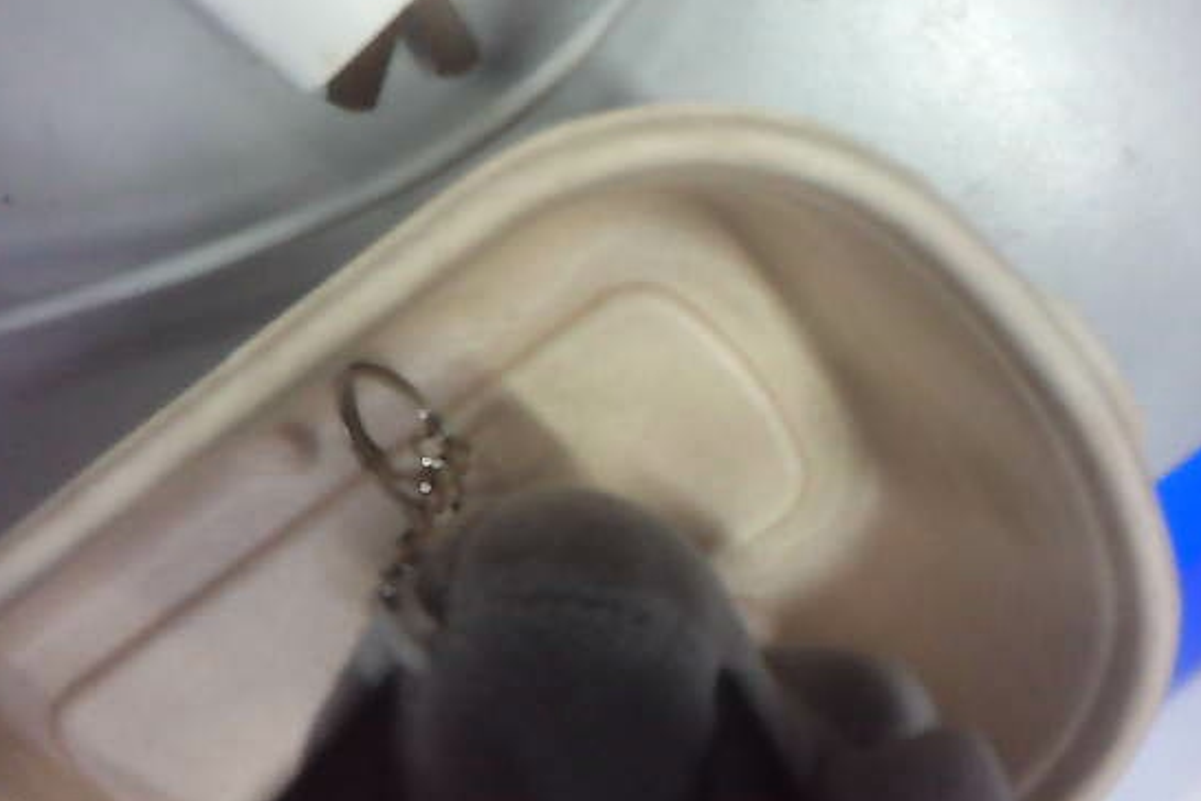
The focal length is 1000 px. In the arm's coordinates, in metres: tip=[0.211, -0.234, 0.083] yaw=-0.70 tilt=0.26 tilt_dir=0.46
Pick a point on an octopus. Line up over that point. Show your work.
Octopus: pixel (599, 656)
Spot straight below the gripper: (563, 684)
Offset right in the image ≈ 0.003 m
Offset up in the image ≈ 0.008 m
Image right, in the arm's axes = (cos(yaw), sin(yaw)) = (cos(-0.70), sin(-0.70)) = (0.765, -0.644)
Image up, in the arm's axes = (-sin(yaw), cos(yaw)) = (0.644, 0.765)
Move = offset right * image right + offset up * image up = 0.003 * (0.765, -0.644) + 0.008 * (0.644, 0.765) = (0.007, 0.004) m
Target = tip + move = (0.211, -0.234) + (0.007, 0.004) = (0.218, -0.230) m
Length of the move = sqrt(0.007^2 + 0.004^2) = 0.008 m
Lined up already (within 0.02 m)? 0.008 < 0.02, so yes
